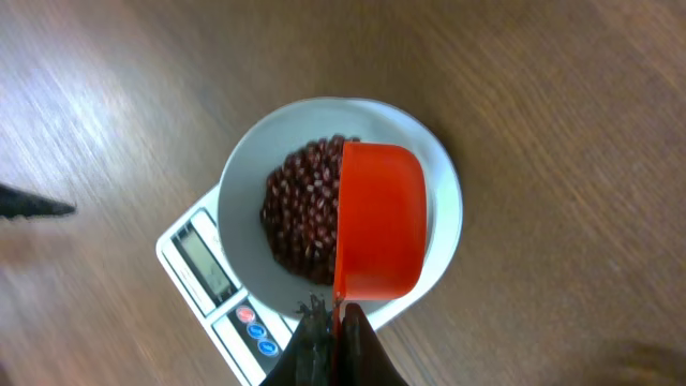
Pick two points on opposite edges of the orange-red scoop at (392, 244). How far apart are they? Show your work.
Actual span ≈ 2.6 cm
Edge pixels: (337, 241), (425, 246)
Span in pixels = √((425 - 337)² + (246 - 241)²) = 88 px
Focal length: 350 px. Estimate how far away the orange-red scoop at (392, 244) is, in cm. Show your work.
Depth = focal length × actual span / span in pixels = 350 × 2.6 / 88 = 10.3 cm
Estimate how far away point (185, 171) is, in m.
0.295
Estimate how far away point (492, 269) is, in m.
0.249
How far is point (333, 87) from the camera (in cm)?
27.7
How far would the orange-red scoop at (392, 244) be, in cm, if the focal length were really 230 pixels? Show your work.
Depth = focal length × actual span / span in pixels = 230 × 2.6 / 88 = 6.8 cm
